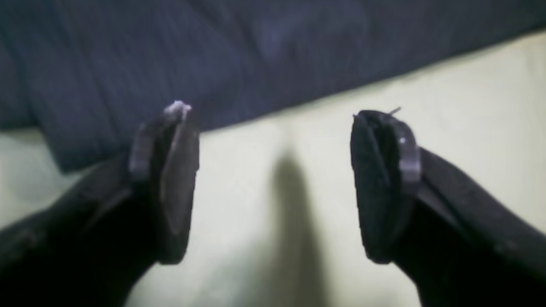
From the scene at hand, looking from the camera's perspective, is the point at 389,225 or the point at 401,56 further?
the point at 401,56

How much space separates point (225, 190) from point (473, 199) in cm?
10.6

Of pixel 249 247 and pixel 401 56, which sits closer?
pixel 249 247

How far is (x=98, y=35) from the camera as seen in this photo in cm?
15.2

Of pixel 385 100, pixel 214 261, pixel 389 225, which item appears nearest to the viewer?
pixel 389 225

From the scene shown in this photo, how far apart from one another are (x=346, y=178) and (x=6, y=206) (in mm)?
142

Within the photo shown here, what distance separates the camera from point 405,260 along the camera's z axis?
82 millimetres

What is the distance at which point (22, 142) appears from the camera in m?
0.13

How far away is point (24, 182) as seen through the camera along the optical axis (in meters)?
0.13

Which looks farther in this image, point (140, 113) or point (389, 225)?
point (140, 113)

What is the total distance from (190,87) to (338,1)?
0.350ft

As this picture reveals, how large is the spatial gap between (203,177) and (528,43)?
0.27 metres

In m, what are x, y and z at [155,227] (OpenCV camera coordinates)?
(-0.027, 0.017, 0.082)

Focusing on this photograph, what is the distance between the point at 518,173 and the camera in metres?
0.22

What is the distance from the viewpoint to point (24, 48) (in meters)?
0.14

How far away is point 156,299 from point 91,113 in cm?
7.8

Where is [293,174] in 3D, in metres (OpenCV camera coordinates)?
(0.010, 0.010, 0.168)

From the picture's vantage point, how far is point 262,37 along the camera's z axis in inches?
7.11

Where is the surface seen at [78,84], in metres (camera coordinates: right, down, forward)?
(-0.078, -0.028, 0.143)

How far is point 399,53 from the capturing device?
0.21m

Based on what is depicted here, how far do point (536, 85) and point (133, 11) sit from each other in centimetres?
27.2

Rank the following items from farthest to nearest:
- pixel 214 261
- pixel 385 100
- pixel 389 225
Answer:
pixel 385 100
pixel 214 261
pixel 389 225

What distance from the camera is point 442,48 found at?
0.23m
